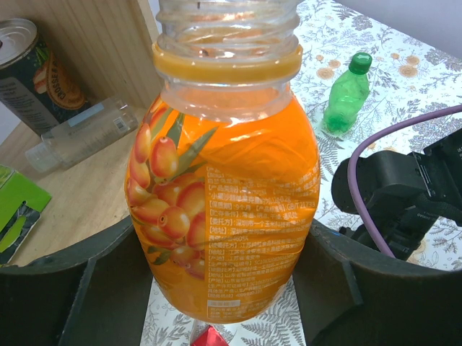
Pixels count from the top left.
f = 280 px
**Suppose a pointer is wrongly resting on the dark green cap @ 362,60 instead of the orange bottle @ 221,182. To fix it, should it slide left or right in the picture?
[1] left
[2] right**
[1]

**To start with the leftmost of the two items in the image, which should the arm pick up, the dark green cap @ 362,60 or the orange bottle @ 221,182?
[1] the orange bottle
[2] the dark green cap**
[1]

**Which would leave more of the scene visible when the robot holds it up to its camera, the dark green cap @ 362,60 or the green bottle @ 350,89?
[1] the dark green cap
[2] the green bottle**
[1]

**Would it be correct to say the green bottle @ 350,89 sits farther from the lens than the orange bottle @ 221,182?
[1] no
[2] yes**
[2]

